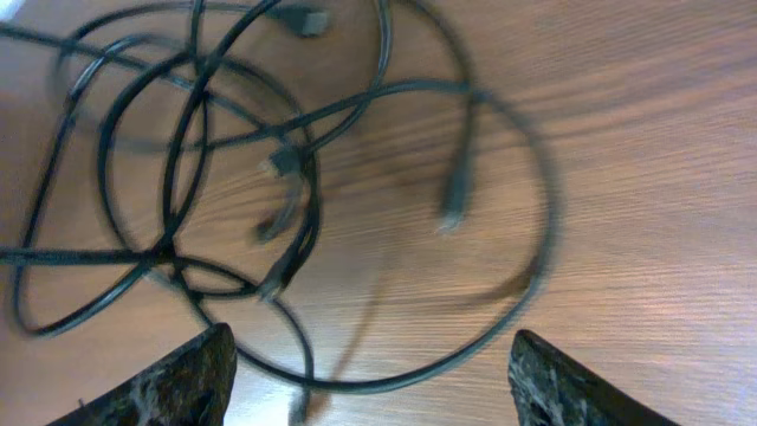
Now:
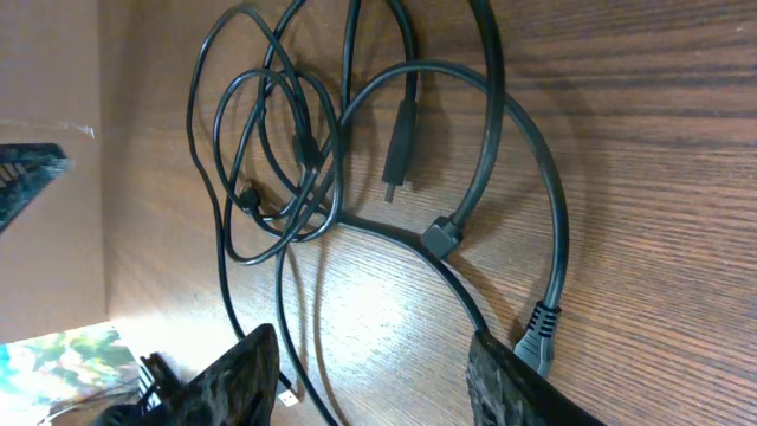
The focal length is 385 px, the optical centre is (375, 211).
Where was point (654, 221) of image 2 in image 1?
[422, 227]
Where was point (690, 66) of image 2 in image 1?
[411, 141]
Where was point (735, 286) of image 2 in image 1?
[465, 249]
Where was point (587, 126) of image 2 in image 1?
[376, 183]
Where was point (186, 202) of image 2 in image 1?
[85, 337]
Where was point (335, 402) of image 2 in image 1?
out of view
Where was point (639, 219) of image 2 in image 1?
[415, 228]
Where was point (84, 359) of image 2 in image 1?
out of view
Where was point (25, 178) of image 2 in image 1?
out of view
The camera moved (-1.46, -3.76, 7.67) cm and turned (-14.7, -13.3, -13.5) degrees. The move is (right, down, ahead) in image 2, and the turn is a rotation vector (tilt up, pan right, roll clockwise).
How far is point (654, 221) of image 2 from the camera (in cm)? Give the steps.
In image 1: (422, 227)
Lens distortion: small
Corrected for the turn = (422, 227) rotated by (14.7, 13.3, 13.5) degrees = (525, 148)
Parallax in x = 525 - 654 = -129 px
Pixels from centre = 525 - 375 = 150 px
Depth = (focal length * move right - pixels from centre * move ahead) / parallax = (385 * (-1.46) - 150 * 7.67) / (-129) = (-562.1 - 1150.5) / (-129) = -1712.6 / (-129) = 13.3 cm
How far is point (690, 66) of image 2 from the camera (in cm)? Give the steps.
In image 1: (411, 141)
Lens distortion: small
Corrected for the turn = (411, 141) rotated by (14.7, 13.3, 13.5) degrees = (543, 48)
Parallax in x = 543 - 690 = -147 px
Pixels from centre = 543 - 375 = 168 px
Depth = (focal length * move right - pixels from centre * move ahead) / parallax = (385 * (-1.46) - 168 * 7.67) / (-147) = (-562.1 - 1288.56) / (-147) = -1850.66 / (-147) = 12.6 cm
